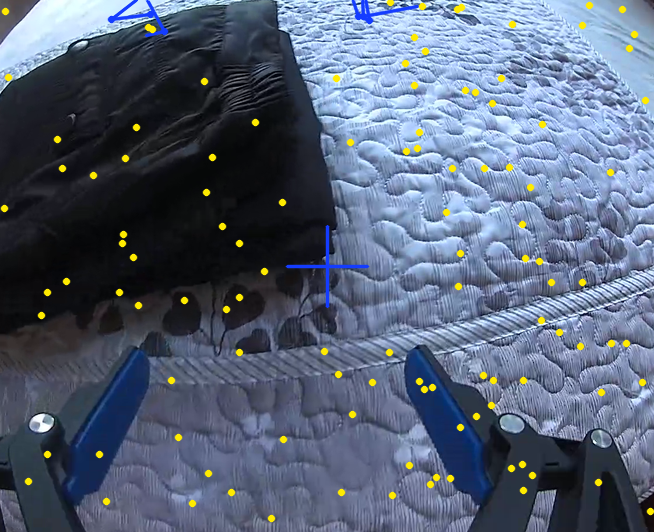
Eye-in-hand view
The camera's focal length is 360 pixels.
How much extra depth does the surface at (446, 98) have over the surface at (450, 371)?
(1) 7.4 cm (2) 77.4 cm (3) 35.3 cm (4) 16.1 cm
1
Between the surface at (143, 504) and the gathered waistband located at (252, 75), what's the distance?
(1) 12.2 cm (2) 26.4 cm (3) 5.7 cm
2
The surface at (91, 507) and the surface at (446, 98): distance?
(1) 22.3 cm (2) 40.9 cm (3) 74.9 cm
2
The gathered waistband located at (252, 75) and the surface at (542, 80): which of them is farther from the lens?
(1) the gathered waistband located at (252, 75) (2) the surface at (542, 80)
2
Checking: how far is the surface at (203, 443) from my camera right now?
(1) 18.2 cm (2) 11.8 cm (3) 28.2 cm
1
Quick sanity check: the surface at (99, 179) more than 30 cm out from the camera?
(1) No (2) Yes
1
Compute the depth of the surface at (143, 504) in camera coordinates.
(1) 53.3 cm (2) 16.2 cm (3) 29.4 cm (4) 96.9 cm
2
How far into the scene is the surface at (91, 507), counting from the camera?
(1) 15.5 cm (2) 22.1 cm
1
